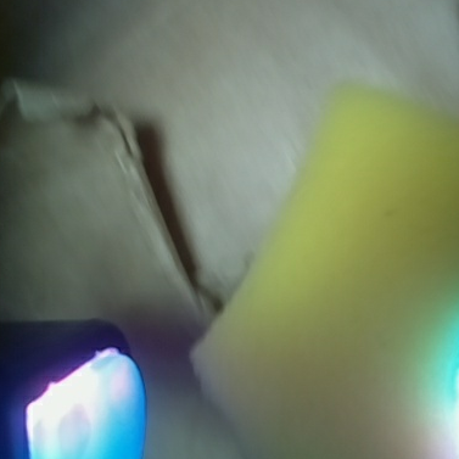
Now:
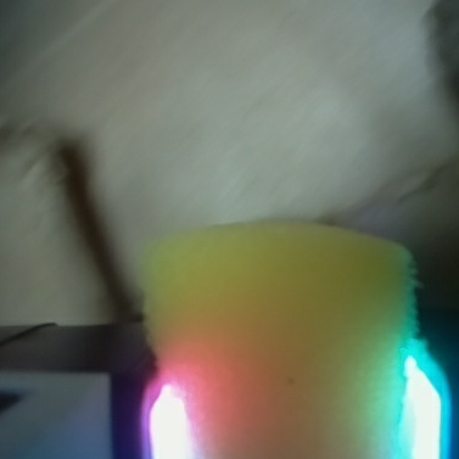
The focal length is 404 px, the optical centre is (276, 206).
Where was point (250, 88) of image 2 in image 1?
[306, 63]
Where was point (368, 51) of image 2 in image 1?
[408, 22]
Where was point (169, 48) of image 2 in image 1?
[232, 36]
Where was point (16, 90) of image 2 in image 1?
[91, 86]
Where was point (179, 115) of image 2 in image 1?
[244, 92]
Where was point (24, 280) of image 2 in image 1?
[105, 255]
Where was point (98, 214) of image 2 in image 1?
[173, 188]
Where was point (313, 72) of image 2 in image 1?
[361, 44]
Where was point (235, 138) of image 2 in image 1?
[296, 107]
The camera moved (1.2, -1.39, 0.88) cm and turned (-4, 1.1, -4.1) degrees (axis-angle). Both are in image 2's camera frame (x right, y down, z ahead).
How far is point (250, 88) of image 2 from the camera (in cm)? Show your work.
In image 1: (306, 63)
Lens distortion: small
Without the rotation = (306, 63) rotated by (4, -1.1, 4.1) degrees = (310, 33)
Disparity in x = 310 − 250 = 60 px
Pixels from centre = 310 − 276 = 34 px
Depth = (focal length × move right − pixels from centre × move ahead) ÷ disparity = (404 × 1.2 − 34 × 0.88) ÷ 60 = (484.8 − 29.92) ÷ 60 = 454.88 ÷ 60 = 7.6 cm
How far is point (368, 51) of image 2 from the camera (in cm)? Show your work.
In image 1: (408, 22)
Lens distortion: small
Without the rotation = (408, 22) rotated by (4, -1.1, 4.1) degrees = (418, -2)
Disparity in y = -2 − 51 = -53 px
Pixels from centre = -2 − 206 = -208 px
Depth = (focal length × move down − pixels from centre × move ahead) ÷ disparity = (404 × (-1.39) − (-208) × 0.88) ÷ (-53) = (-561.56 − (-183.04)) ÷ (-53) = -378.52 ÷ (-53) = 7.1 cm
